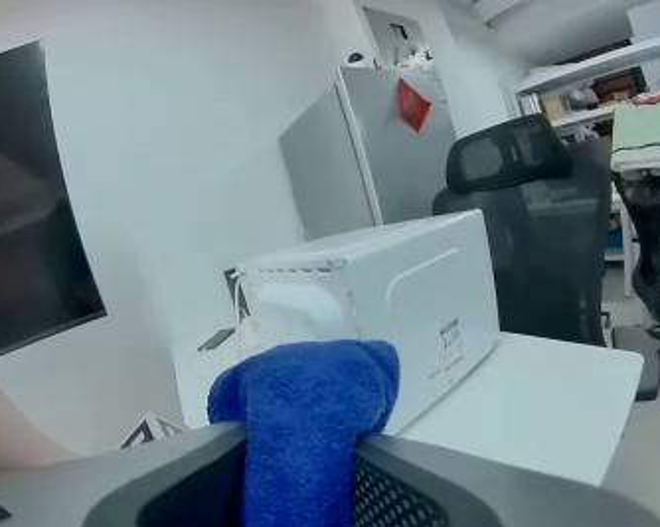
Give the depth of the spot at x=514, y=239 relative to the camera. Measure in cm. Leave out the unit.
77.5
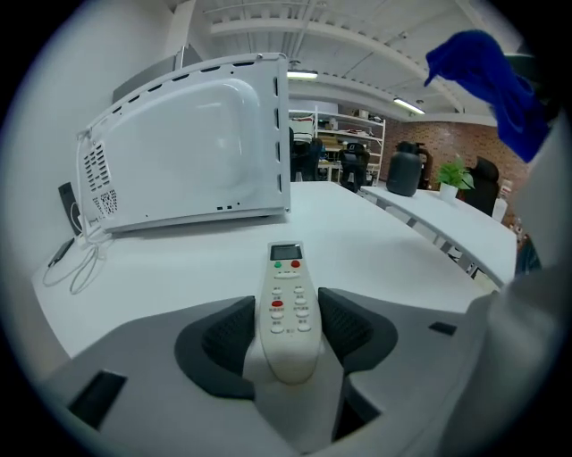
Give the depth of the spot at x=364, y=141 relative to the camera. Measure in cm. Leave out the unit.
307.1
